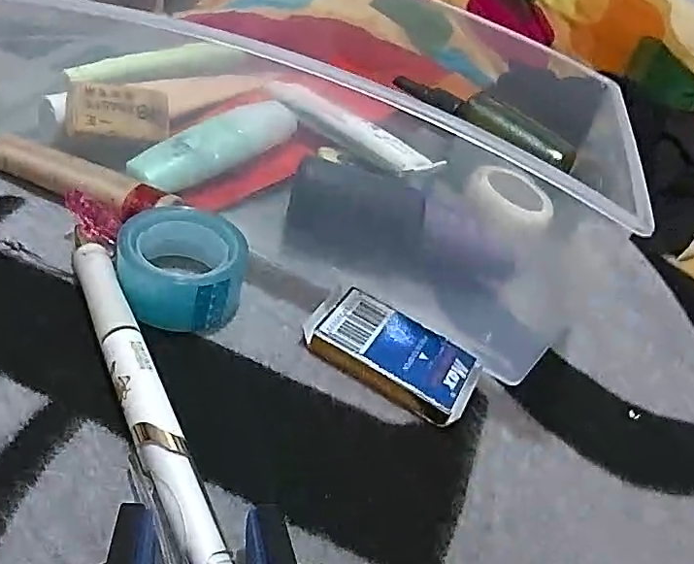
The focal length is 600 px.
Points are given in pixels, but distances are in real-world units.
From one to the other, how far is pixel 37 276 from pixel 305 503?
0.107 metres

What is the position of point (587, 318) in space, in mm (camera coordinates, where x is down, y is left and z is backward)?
(11, -100, -233)

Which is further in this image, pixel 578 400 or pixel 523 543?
pixel 578 400

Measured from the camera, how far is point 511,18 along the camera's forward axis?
758 millimetres

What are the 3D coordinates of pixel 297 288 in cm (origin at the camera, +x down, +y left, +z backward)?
(0.2, 1.6, -19.5)

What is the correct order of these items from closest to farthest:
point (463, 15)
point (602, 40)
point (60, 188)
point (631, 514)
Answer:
point (631, 514) < point (60, 188) < point (463, 15) < point (602, 40)

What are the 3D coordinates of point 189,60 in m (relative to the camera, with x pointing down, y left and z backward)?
(-0.066, 0.042, -0.165)

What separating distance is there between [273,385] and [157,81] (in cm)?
9.9

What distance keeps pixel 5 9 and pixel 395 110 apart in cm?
13.9

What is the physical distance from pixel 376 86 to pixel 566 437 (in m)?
0.121

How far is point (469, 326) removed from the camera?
185 mm

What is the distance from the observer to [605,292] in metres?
0.249

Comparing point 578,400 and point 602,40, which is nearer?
point 578,400

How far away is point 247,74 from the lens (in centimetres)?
16.2

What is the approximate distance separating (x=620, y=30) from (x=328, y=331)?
2.655 ft

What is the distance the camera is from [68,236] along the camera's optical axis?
0.607 ft

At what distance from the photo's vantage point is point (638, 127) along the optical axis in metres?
0.641

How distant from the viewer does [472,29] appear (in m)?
0.273

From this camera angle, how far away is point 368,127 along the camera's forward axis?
6.26 inches

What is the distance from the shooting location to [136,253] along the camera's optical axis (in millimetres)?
162

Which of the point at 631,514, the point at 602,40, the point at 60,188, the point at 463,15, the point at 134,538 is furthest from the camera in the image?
the point at 602,40

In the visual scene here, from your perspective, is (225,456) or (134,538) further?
(225,456)

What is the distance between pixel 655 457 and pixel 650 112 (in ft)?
2.060
